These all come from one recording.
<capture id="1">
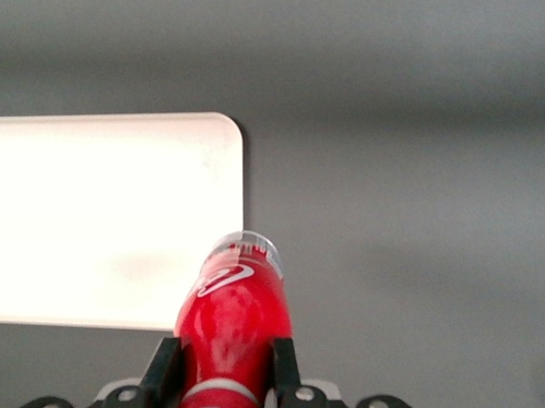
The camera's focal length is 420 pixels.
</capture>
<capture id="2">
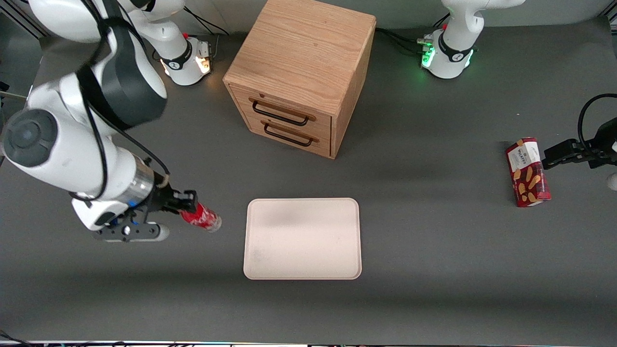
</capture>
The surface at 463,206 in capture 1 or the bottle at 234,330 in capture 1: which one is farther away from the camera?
the surface at 463,206 in capture 1
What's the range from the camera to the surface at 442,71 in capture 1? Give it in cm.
around 49.2 centimeters
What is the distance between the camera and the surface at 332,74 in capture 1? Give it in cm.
around 49.7 centimeters
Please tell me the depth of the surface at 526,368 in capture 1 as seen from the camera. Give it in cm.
around 52.1 centimeters
